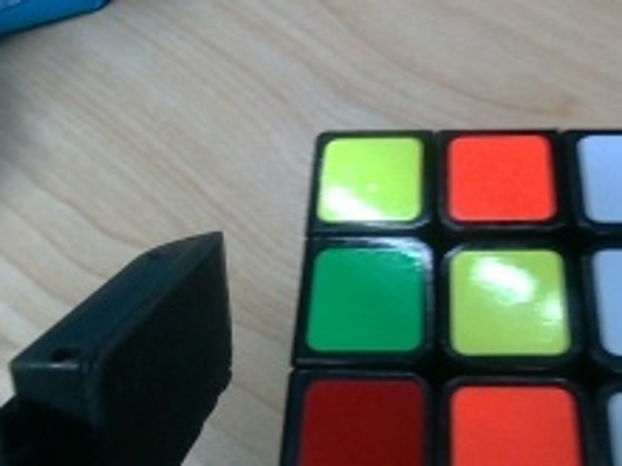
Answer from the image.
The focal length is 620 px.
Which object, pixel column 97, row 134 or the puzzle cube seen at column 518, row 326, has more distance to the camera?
Pixel column 97, row 134.
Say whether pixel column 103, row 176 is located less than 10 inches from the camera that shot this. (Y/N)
Y.
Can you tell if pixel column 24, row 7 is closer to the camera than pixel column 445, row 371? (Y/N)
N.
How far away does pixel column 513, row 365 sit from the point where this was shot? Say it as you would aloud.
Three inches.
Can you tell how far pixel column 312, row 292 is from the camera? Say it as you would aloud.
Three inches.
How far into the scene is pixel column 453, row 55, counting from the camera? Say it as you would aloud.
Seven inches.
